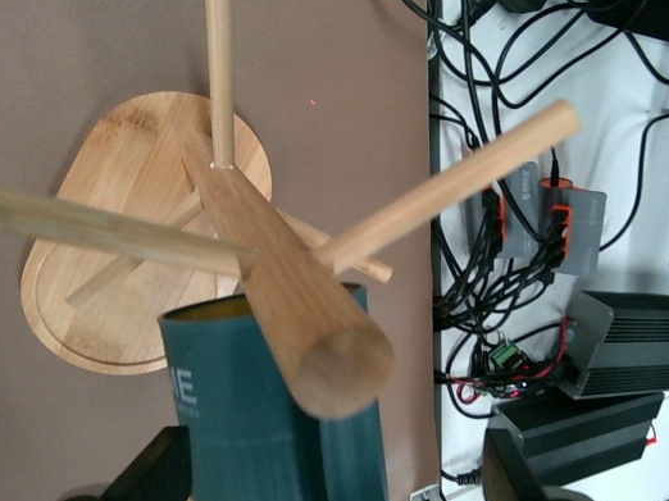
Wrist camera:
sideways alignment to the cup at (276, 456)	18 mm left
